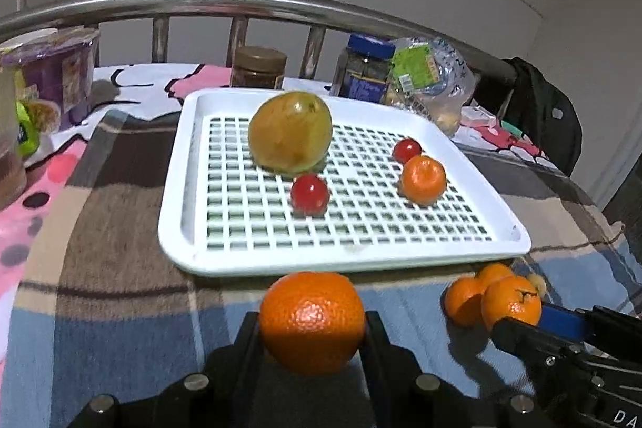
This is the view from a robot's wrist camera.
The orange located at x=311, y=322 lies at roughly 10 cm from the camera.
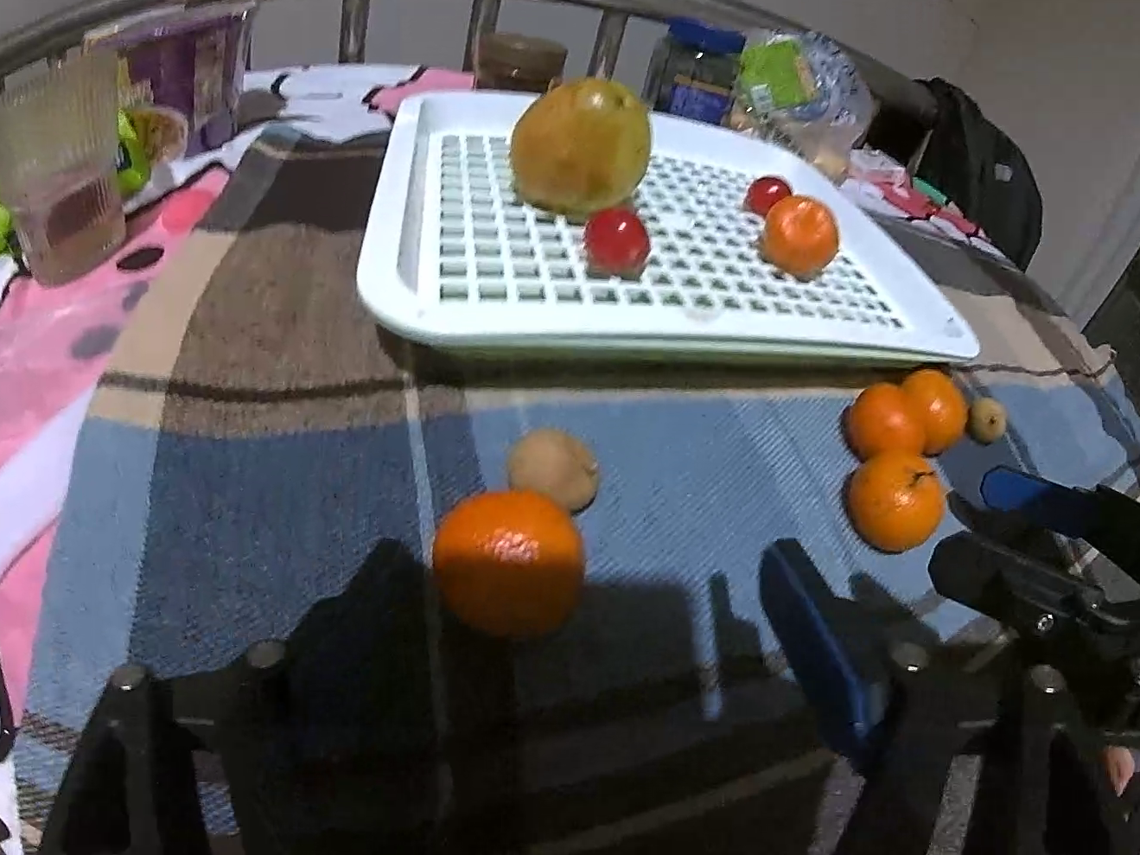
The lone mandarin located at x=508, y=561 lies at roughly 11 cm from the camera.
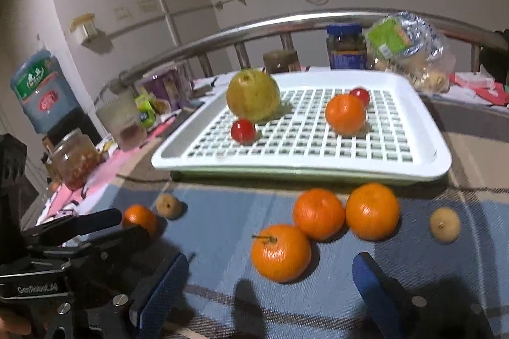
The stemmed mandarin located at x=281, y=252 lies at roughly 13 cm from the camera.
